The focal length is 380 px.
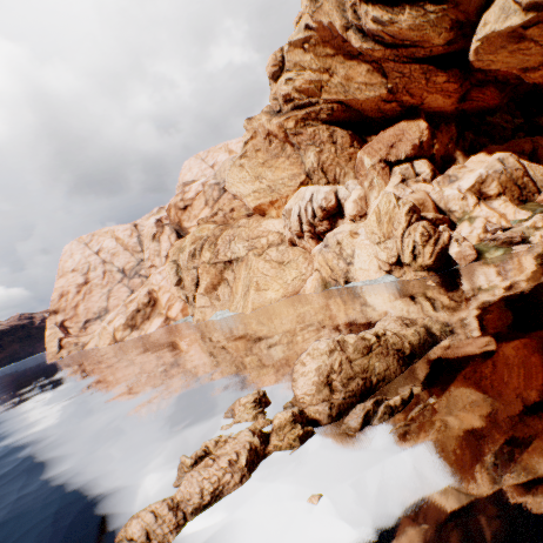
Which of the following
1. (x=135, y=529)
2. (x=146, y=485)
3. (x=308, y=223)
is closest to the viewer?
(x=135, y=529)

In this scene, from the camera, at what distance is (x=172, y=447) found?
1797cm

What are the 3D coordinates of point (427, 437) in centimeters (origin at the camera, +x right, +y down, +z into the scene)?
(487, 519, 1116)

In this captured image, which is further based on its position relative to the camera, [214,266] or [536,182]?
[214,266]

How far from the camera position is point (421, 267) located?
3247cm

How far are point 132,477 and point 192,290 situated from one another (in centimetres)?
4944

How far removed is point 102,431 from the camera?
24.5 meters

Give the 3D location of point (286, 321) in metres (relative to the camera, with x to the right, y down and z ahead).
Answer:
(1.54, 4.89, 36.55)

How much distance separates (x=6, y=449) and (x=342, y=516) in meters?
29.1

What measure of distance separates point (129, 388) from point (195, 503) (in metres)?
23.6

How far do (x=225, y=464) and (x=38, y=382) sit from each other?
5905cm

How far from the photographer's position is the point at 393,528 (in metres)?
8.49

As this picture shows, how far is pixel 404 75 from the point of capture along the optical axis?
128 feet

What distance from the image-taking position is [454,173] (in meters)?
40.1

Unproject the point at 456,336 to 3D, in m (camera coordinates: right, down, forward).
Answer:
(9.15, 3.22, 17.64)

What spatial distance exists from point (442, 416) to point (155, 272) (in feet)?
252

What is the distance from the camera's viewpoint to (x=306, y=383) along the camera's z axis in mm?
15563

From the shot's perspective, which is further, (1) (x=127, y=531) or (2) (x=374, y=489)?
(1) (x=127, y=531)

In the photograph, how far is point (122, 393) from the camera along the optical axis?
3268 centimetres

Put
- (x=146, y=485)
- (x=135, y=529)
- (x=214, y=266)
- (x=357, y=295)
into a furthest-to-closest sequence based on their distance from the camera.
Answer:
(x=214, y=266) > (x=357, y=295) > (x=146, y=485) > (x=135, y=529)

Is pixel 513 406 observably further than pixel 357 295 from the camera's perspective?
No

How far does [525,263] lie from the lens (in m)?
25.2

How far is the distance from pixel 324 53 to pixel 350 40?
22.1 ft
